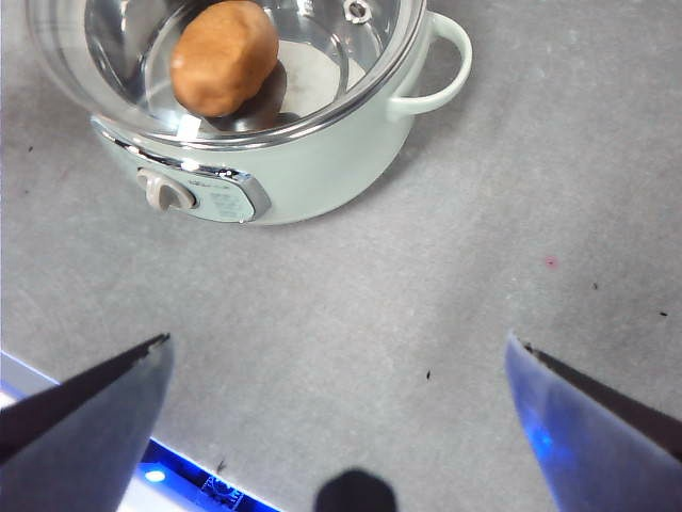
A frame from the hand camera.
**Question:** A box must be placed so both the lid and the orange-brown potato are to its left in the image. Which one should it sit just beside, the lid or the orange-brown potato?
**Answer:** the orange-brown potato

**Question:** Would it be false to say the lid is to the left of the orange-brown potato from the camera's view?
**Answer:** no

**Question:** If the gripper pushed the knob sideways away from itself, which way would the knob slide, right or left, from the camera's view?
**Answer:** left

